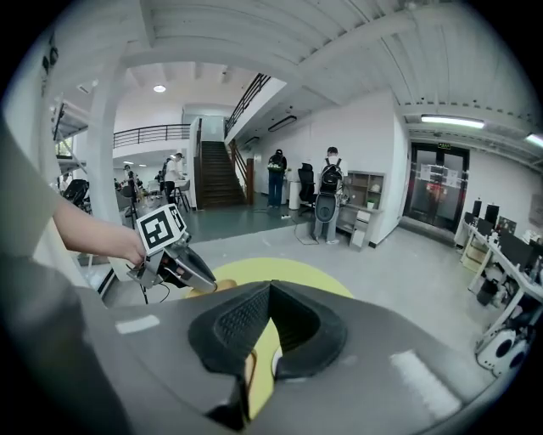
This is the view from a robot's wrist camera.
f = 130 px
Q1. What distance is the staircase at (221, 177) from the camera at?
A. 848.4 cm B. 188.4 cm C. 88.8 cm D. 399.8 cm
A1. D.

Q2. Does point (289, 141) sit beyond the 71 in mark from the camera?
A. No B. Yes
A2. B.

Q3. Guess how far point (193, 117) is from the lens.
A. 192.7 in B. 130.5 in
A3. A.

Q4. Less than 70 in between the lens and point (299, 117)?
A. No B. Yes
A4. A.

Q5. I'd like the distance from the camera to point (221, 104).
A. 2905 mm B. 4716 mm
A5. B.

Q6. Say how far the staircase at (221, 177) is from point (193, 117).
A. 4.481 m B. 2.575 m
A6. A.

